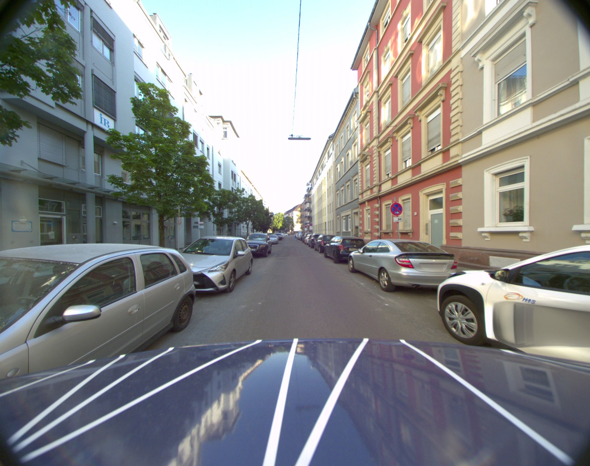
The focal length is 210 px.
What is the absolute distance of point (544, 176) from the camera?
549 cm

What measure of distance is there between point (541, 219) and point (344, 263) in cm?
743

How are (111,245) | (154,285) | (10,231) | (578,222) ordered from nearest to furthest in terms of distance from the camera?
(154,285), (578,222), (10,231), (111,245)

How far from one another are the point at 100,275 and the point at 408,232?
12.5 metres

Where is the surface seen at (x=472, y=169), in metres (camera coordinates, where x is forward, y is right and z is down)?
(7.65, 6.50, -2.41)

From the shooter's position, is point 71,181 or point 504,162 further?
point 71,181

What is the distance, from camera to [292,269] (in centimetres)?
975

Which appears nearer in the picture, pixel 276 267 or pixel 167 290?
pixel 167 290

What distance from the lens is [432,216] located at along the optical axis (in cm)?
1013

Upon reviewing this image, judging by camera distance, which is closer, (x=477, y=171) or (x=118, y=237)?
(x=477, y=171)

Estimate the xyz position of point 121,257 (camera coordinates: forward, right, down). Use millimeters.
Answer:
(2991, -2522, 323)

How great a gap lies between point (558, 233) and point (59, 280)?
9.46m

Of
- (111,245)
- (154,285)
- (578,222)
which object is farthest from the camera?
(111,245)

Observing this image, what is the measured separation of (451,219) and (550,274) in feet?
25.4

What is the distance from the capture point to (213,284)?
5.03 metres

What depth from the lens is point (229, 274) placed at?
5504mm

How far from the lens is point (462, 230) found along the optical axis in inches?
320

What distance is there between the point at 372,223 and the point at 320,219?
26914 millimetres

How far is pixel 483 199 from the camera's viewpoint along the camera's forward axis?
7247 millimetres

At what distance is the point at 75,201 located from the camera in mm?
9742

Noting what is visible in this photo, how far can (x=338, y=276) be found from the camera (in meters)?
8.18

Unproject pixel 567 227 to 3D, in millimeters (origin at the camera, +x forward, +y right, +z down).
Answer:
(5059, 6616, -187)

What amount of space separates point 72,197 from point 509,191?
17440 mm
